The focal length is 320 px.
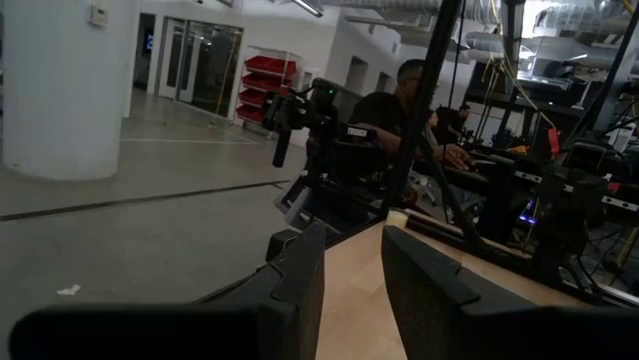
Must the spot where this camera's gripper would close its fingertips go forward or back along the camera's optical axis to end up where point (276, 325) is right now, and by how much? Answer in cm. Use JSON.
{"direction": "back", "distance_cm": 6.4}

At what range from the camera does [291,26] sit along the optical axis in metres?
5.19

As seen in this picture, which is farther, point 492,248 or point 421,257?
point 492,248

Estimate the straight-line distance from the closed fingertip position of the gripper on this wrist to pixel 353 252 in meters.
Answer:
0.49

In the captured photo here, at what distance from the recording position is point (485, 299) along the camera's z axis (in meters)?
0.06

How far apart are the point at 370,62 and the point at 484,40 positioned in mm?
1680

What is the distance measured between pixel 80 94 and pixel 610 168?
7.981 feet

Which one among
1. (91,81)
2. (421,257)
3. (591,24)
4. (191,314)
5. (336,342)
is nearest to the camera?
(191,314)

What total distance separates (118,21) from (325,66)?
3.55 metres

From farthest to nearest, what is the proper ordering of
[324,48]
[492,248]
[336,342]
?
[324,48], [492,248], [336,342]

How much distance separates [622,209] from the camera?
49.6 centimetres

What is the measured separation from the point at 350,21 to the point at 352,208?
5.00 metres

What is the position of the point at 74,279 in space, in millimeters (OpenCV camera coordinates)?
(-1026, 406, 1338)

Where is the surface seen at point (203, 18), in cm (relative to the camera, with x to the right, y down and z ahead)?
(-191.1, -264.1, 523.7)

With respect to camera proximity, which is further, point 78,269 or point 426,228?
point 78,269

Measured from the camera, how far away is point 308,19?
5.12 meters

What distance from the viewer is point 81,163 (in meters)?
2.07

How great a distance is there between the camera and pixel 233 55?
5.31 meters

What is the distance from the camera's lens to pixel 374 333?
0.39m

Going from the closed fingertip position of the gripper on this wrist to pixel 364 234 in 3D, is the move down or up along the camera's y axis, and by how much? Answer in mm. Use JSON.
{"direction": "down", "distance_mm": 91}

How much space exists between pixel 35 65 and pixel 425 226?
7.382ft

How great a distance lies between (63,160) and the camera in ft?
6.59

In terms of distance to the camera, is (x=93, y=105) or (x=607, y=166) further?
(x=93, y=105)

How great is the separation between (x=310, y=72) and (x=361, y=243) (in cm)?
493.5

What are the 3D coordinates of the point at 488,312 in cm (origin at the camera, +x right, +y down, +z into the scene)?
(2.9, 2.2, 5.5)

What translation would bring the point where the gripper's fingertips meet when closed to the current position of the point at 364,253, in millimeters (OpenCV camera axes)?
(69, 112, 484)

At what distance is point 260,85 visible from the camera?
16.170ft
